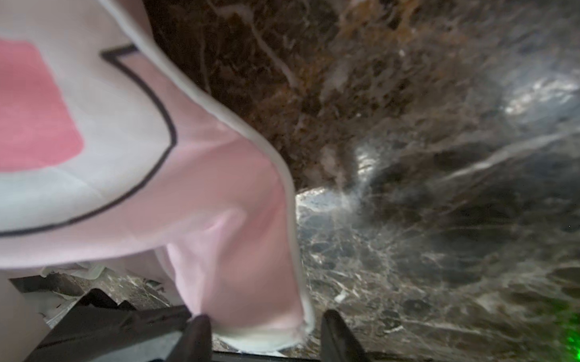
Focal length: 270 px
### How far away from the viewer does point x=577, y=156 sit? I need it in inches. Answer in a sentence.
As far as I can tell, point x=577, y=156 is 3.1 inches from the camera.

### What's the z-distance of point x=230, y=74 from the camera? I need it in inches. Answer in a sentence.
The camera sees point x=230, y=74 at a depth of 4.0 inches.

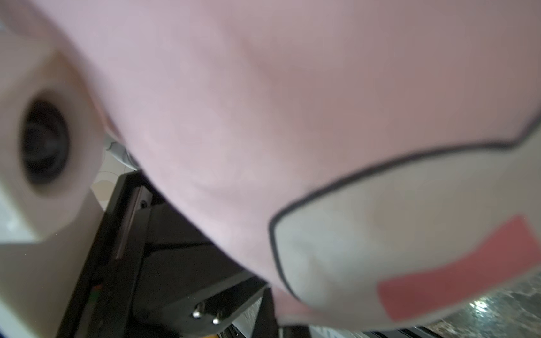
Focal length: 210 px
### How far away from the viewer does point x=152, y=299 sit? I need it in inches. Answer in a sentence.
As far as I can tell, point x=152, y=299 is 3.2 inches from the camera.

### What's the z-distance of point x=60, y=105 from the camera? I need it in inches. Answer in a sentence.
The camera sees point x=60, y=105 at a depth of 2.2 inches.

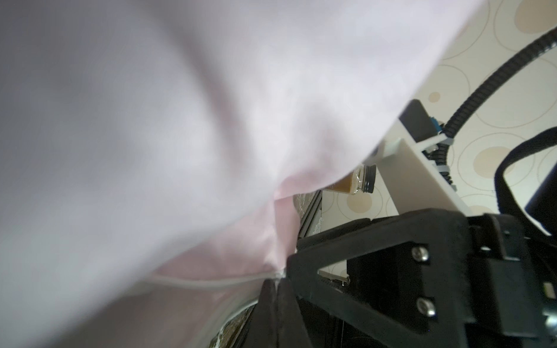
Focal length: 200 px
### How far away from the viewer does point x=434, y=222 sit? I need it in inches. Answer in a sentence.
As far as I can tell, point x=434, y=222 is 3.7 inches from the camera.

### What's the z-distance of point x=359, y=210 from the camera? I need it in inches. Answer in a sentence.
The camera sees point x=359, y=210 at a depth of 20.6 inches.

